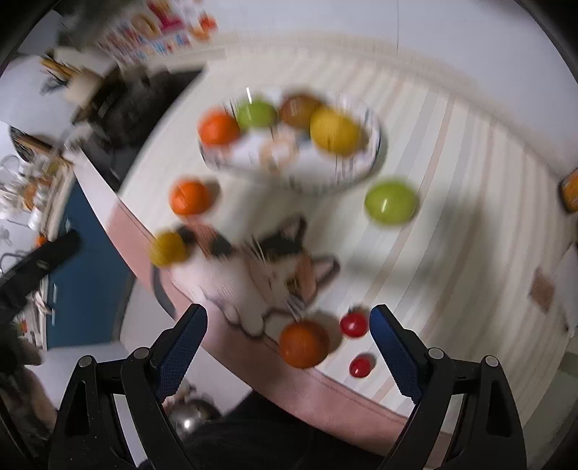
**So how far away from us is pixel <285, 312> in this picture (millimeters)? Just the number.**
264

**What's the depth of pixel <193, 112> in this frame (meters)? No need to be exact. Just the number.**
0.38

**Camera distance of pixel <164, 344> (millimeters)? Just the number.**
75

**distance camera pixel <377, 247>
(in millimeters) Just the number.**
246

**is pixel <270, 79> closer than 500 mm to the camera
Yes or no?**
Yes

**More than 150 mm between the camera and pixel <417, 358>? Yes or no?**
No

